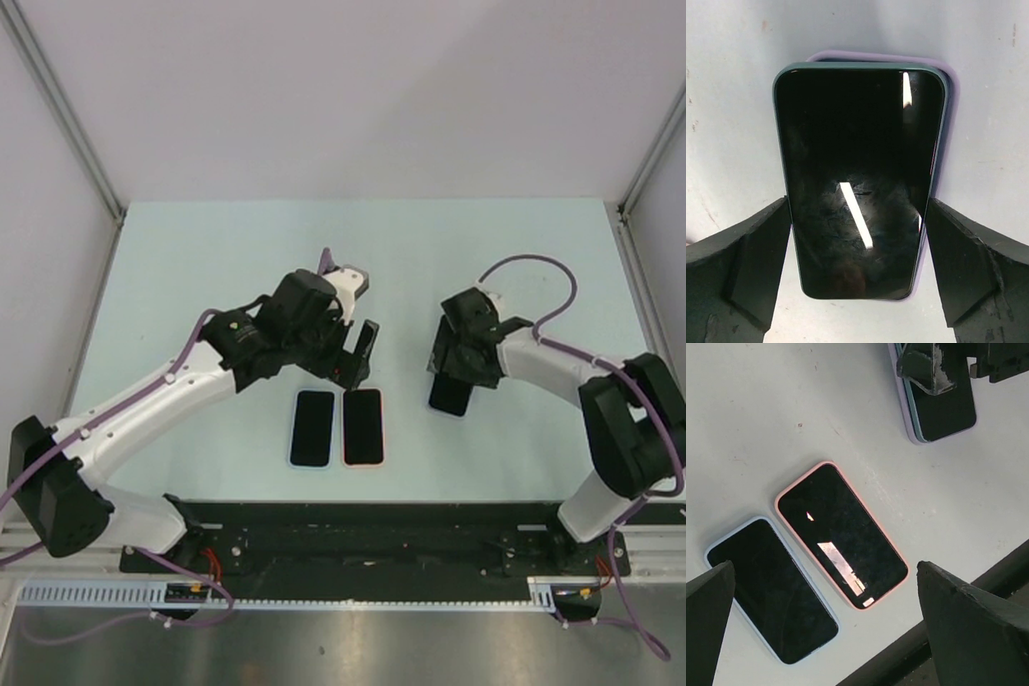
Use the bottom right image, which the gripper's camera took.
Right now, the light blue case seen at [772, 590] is 7.2 in from the gripper tips.
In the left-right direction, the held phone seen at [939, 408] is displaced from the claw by 4.4 in right.
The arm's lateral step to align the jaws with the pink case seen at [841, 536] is 0.6 in right.
